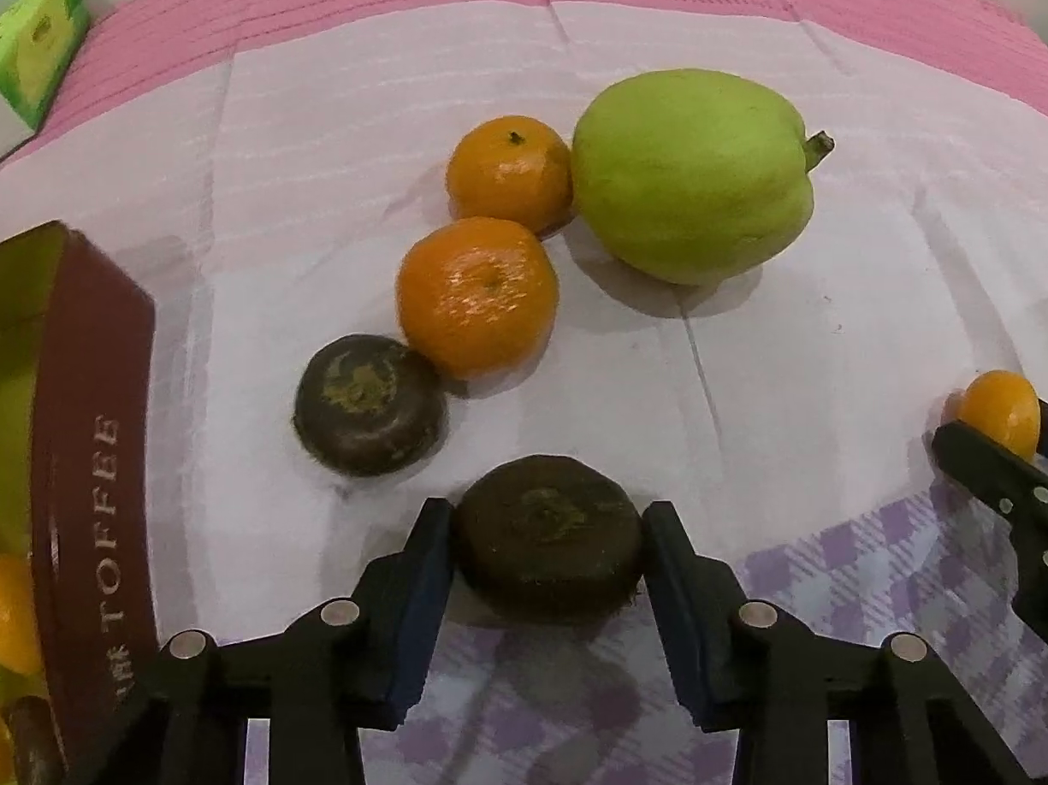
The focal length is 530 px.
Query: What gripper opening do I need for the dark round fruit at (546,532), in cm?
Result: I'd say 3.9 centimeters.
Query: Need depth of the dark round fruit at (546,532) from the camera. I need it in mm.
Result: 101 millimeters.
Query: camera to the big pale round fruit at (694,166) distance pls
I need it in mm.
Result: It's roughly 105 millimeters from the lens.
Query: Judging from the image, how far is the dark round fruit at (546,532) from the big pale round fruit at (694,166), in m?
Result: Approximately 0.083 meters.
